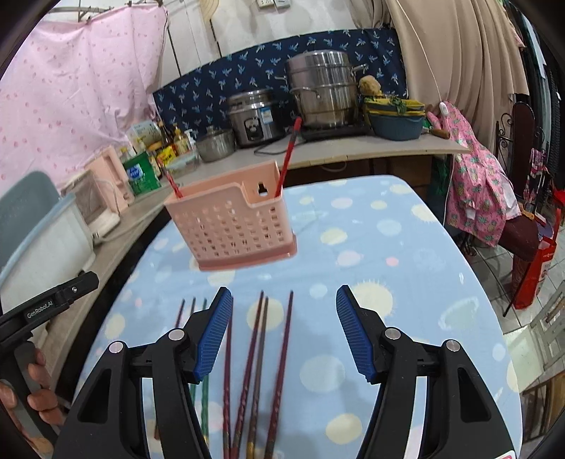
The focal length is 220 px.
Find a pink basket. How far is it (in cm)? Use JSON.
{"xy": [230, 219], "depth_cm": 31.4}
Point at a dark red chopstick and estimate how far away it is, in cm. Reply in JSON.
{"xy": [275, 421], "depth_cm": 16.4}
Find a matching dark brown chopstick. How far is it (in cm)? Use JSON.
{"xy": [256, 410], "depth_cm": 17.8}
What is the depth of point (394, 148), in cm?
60.5
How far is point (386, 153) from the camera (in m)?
0.59
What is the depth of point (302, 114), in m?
0.78
